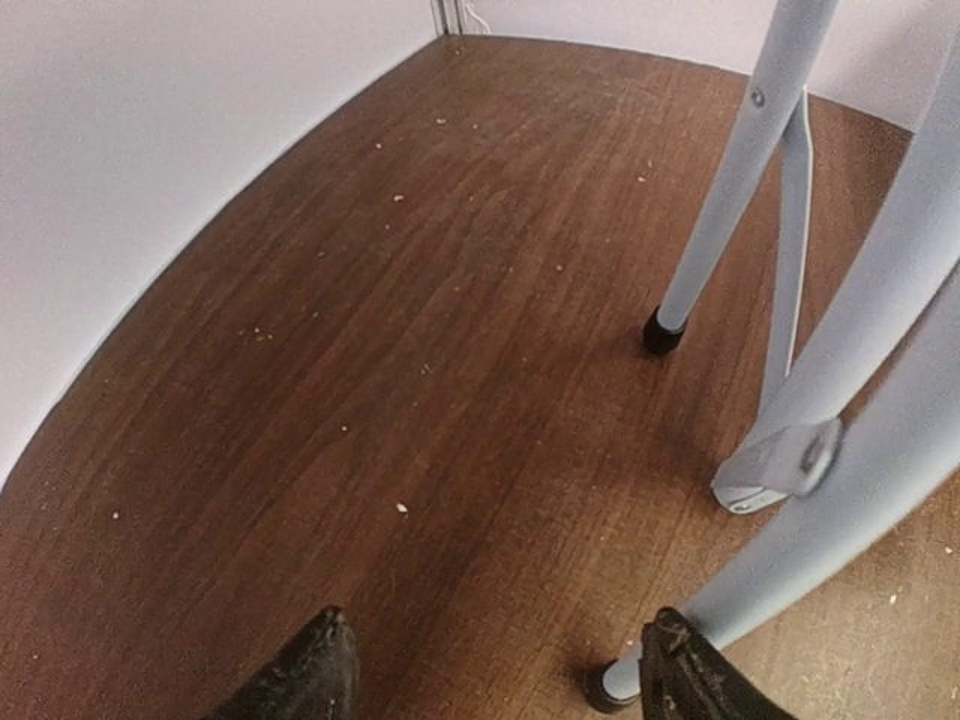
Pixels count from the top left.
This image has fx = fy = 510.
Does the tripod lie on the left-hand or right-hand side of the gripper? Answer in a sentence. With the gripper as reference, the tripod sits to the right.
Fingertips to the thin white rod located at column 798, row 26, what's the distance? Answer in a sentence. From the fingertips, the distance to the thin white rod located at column 798, row 26 comes to 15.1 centimeters.
For pointing straight at the tripod, is the needed shift up or down in the camera frame? Answer in a sentence. In my own camera frame, to point at the tripod I have to go up.
